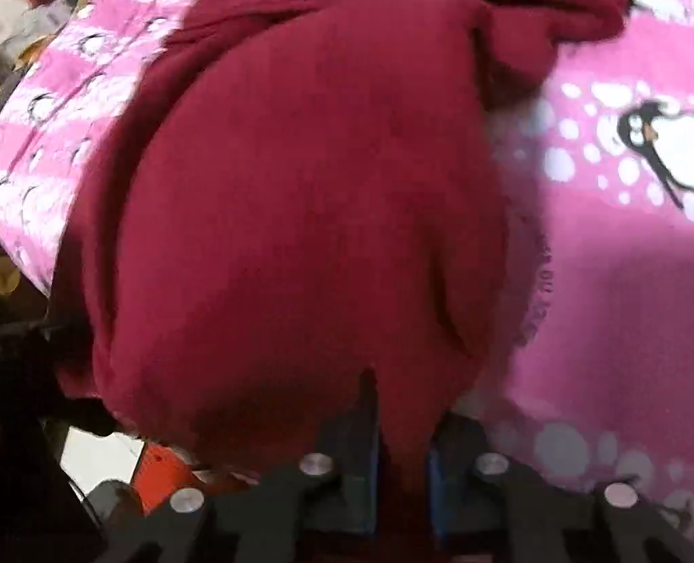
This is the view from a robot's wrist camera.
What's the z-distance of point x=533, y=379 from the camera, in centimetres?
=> Approximately 11.5 cm.
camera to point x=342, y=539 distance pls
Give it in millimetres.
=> 68 mm, roughly.
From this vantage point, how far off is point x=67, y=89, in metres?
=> 0.494 m.
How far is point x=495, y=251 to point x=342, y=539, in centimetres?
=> Just about 8.4 cm.
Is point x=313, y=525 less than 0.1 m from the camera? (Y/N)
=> Y
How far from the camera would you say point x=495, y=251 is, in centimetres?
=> Estimated at 11.2 cm.
